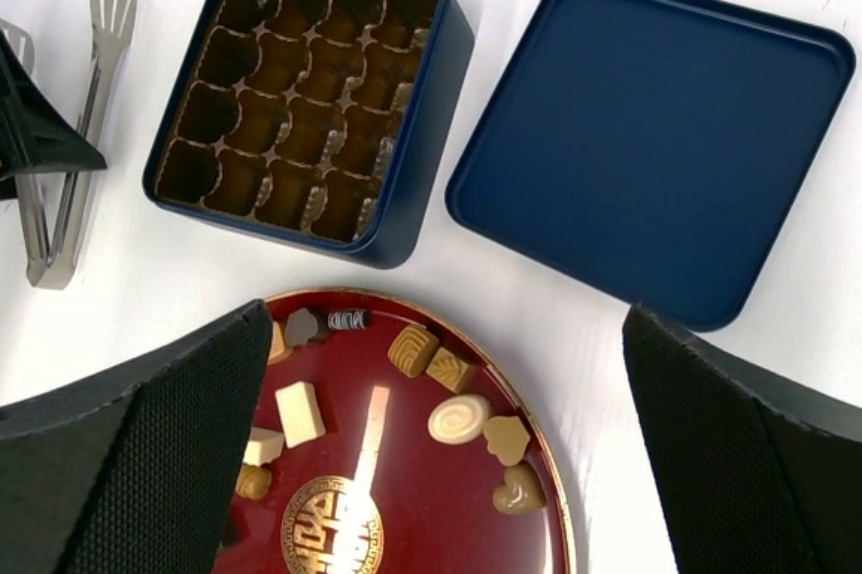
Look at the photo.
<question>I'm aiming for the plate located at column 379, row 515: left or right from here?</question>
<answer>left</answer>
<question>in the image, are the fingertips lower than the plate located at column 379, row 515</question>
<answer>no</answer>
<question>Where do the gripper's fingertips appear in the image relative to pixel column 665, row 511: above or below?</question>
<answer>above</answer>
